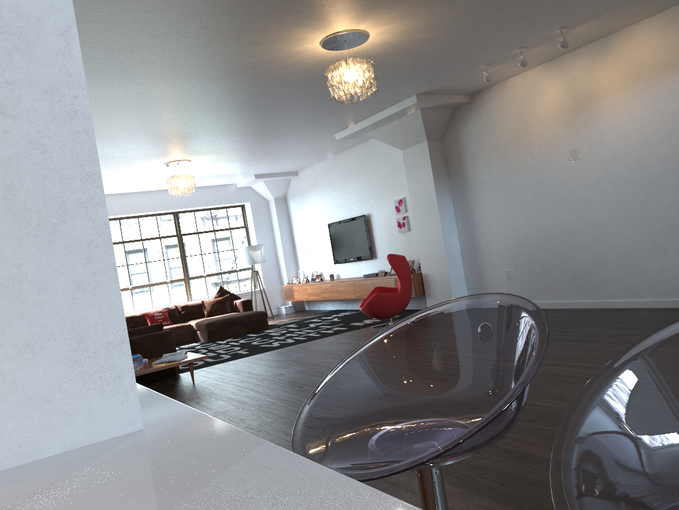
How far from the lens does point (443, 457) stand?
0.90 meters

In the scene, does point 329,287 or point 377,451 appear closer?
point 377,451

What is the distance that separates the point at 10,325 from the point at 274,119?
22.5 feet

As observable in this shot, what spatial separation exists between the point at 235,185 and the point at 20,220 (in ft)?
39.2

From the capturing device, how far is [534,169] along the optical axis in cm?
743

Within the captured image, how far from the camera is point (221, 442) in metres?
1.02

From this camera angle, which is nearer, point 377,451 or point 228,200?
point 377,451

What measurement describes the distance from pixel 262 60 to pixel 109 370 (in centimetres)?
466

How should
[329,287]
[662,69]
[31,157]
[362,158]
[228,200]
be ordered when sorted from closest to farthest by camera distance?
[31,157] < [662,69] < [362,158] < [329,287] < [228,200]

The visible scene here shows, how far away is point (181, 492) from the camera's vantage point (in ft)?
2.67

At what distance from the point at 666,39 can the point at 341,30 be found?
339cm

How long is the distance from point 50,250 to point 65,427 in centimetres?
35

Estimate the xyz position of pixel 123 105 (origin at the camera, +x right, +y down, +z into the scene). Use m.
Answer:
(-2.21, -1.53, 6.02)

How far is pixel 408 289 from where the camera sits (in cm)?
803

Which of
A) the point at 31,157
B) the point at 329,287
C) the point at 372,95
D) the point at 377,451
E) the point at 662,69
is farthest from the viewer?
the point at 329,287

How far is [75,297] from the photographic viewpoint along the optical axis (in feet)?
3.82

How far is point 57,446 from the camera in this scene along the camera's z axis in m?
1.13

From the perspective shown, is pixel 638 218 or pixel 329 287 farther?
pixel 329 287

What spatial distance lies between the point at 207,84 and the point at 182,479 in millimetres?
5415

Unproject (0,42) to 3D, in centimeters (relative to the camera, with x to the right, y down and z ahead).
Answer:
(-65, -41, 113)

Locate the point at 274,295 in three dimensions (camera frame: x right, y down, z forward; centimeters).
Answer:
(-146, 91, 1313)

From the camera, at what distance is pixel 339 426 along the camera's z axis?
119 cm

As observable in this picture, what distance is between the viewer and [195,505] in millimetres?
762
